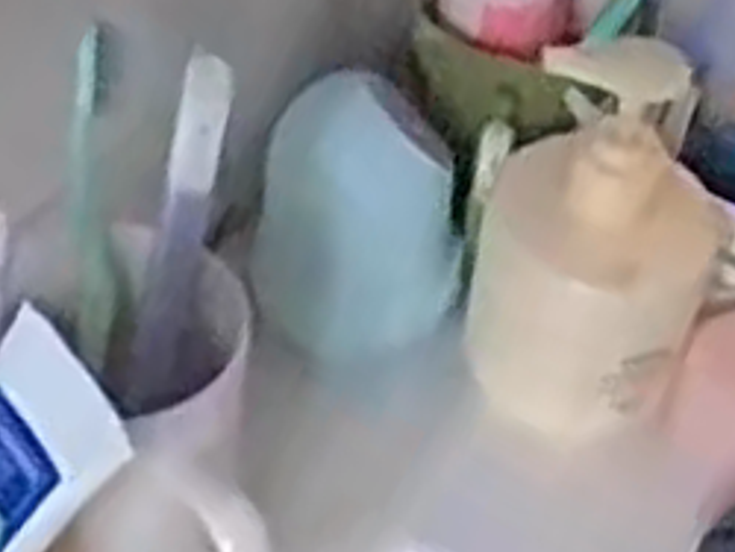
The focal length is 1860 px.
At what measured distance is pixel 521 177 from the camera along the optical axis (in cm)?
57.6

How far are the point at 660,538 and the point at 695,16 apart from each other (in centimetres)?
18.8

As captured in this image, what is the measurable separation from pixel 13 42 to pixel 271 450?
0.539 ft

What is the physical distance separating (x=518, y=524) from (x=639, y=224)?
111mm

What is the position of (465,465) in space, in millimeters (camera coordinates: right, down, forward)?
(33, 64, 626)

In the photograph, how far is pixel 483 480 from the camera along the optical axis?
625 millimetres

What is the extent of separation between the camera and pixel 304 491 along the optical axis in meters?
0.63

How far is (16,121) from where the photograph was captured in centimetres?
65.0

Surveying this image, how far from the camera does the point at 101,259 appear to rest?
1.734 ft

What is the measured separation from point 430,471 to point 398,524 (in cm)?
2.1

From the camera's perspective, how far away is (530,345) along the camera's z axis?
1.992 ft

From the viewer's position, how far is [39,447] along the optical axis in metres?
0.42

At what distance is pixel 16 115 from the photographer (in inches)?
25.53

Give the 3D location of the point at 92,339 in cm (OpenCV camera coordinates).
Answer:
(-7.8, 1.8, 53.4)

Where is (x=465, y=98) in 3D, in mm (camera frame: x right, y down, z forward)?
(34, -62, 644)

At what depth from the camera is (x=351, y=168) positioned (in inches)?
24.31
